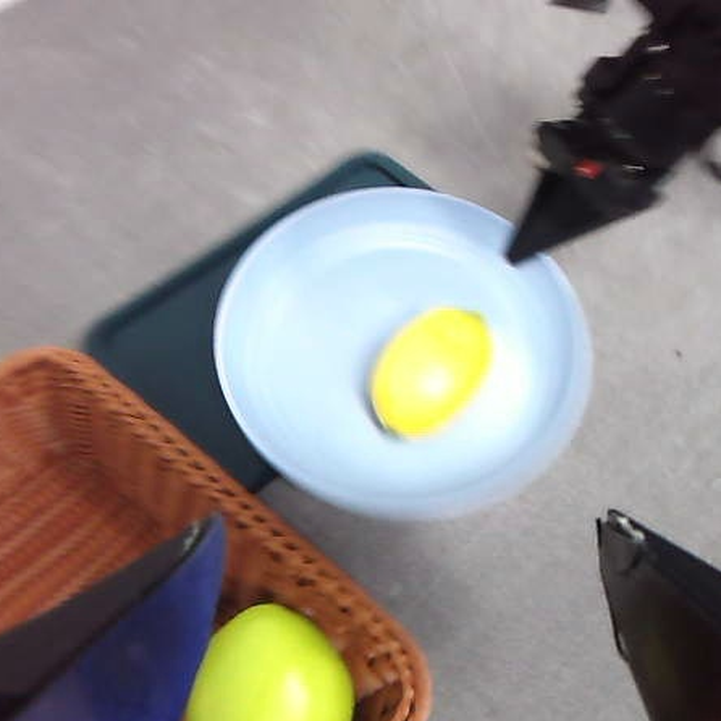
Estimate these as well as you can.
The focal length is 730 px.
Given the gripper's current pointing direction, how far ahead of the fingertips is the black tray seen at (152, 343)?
around 35.1 centimeters

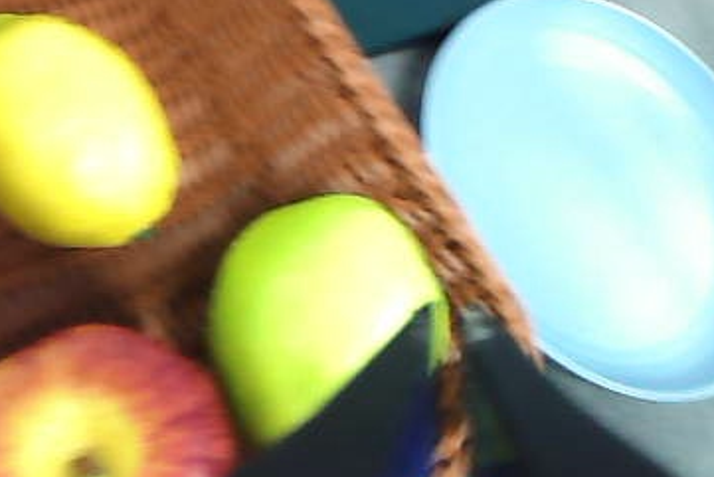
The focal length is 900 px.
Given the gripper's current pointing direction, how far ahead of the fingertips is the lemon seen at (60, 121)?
around 12.6 centimeters

